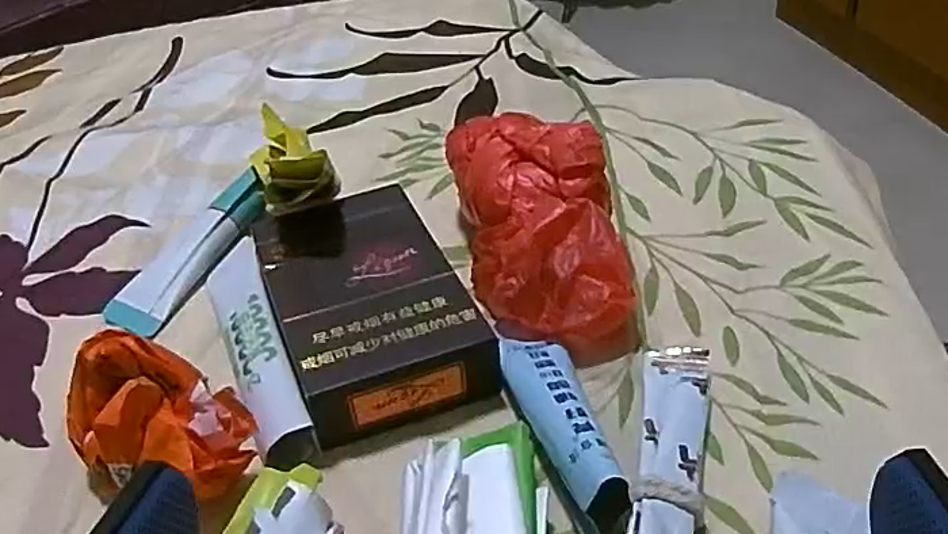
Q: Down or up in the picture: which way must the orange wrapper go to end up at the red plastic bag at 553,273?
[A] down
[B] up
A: [B] up
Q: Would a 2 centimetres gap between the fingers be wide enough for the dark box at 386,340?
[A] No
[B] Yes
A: [A] No
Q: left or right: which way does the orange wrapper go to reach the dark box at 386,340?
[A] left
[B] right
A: [B] right
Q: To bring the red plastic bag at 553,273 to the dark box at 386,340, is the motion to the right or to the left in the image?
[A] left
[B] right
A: [A] left
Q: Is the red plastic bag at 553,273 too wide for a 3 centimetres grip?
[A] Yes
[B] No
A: [A] Yes
